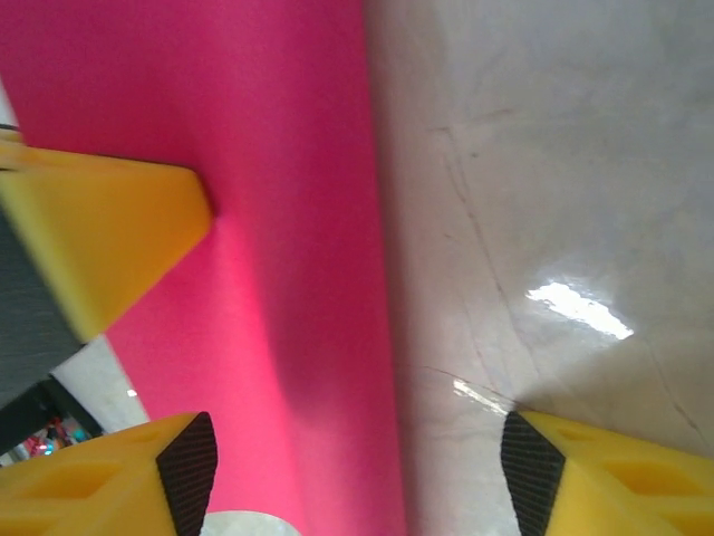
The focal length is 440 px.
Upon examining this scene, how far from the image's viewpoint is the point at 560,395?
81 millimetres

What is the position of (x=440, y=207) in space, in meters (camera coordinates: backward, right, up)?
(-0.079, 0.016, 0.011)

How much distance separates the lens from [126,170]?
0.271 feet

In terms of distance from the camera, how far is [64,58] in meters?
0.097

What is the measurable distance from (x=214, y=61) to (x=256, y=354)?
0.072m

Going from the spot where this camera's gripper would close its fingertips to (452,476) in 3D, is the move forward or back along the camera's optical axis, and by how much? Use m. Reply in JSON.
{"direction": "forward", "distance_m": 0.019}

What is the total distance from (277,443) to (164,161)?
92 mm

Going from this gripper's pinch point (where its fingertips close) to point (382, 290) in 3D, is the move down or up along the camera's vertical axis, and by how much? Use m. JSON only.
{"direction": "up", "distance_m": 0.030}

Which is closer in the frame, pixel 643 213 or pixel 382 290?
pixel 643 213

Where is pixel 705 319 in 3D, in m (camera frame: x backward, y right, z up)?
(-0.061, 0.050, -0.007)

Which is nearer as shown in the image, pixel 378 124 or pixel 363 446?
pixel 378 124

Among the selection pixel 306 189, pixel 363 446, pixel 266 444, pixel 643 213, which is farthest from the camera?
pixel 266 444

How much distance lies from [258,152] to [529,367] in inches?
2.60

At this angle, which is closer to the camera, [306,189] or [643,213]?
[643,213]

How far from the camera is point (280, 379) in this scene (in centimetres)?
11.4

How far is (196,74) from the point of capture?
0.084 m

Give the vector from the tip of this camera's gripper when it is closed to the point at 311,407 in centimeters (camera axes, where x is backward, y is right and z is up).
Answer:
(-1.9, -1.2, 0.0)

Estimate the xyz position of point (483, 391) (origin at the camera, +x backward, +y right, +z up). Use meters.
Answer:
(-0.092, 0.028, -0.026)

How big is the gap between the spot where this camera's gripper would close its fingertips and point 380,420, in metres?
0.021

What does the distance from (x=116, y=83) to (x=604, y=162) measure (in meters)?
0.096

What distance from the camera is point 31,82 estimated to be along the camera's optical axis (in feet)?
0.336

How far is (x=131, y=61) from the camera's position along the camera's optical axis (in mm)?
91

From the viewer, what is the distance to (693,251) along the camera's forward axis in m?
0.059

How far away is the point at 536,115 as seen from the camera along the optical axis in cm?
6.3

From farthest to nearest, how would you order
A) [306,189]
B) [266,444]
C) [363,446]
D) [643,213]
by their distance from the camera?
[266,444]
[363,446]
[306,189]
[643,213]

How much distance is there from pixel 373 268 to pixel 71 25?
8.4cm
